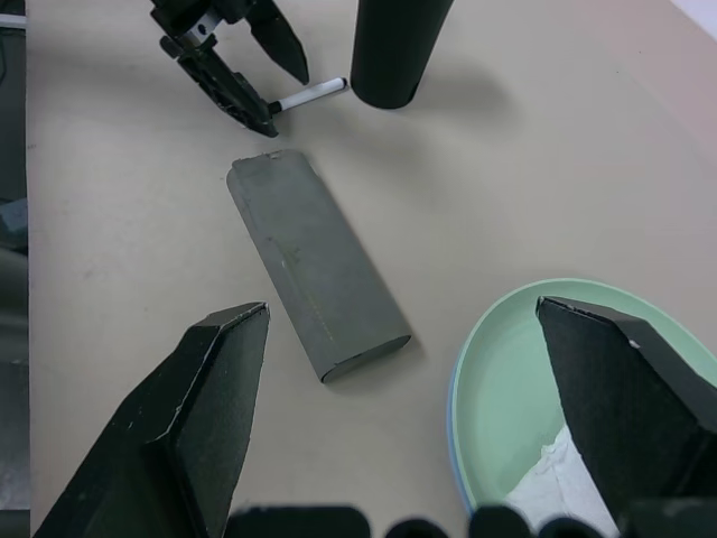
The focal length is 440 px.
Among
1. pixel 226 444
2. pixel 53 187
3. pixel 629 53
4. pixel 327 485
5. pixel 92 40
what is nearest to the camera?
pixel 226 444

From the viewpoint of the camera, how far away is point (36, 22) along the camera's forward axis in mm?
336

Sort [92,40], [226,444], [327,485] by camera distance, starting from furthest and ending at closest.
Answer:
[92,40], [327,485], [226,444]

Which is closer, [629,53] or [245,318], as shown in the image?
[245,318]

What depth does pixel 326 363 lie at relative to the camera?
0.24 meters

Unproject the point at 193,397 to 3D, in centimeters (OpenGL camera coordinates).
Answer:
(-2.4, -1.9, -6.5)

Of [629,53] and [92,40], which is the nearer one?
[92,40]

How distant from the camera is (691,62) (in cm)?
49.0

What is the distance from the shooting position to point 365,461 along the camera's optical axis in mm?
228

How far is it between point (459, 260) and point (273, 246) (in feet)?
0.42

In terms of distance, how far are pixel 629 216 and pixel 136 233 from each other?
0.37 meters

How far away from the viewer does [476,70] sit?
1.363 ft

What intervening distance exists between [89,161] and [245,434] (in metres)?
0.27

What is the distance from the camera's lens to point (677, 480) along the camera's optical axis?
0.205 feet

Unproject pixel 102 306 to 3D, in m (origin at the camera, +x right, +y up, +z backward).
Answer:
(-0.140, -0.021, -0.245)

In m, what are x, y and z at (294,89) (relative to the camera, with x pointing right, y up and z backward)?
(-0.048, 0.146, -0.357)

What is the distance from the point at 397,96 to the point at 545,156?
0.14 metres

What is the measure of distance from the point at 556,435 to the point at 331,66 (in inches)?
12.87

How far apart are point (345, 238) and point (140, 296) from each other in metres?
0.12

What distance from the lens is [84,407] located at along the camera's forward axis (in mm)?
219

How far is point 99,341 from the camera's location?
9.29 inches

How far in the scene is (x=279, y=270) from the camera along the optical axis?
0.861ft

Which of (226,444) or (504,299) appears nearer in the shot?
(226,444)
